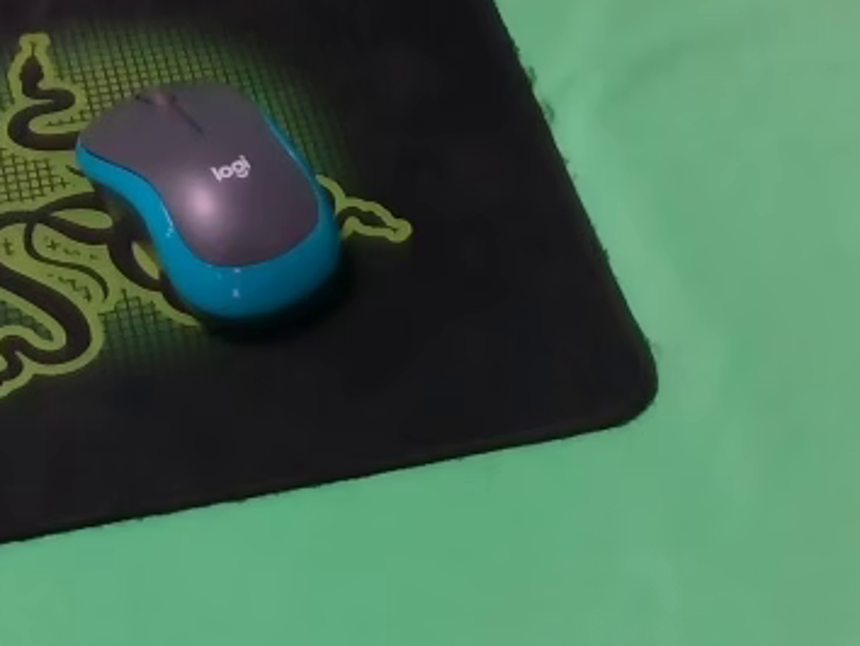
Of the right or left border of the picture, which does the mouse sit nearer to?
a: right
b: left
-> b
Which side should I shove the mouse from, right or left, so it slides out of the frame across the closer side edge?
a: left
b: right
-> b
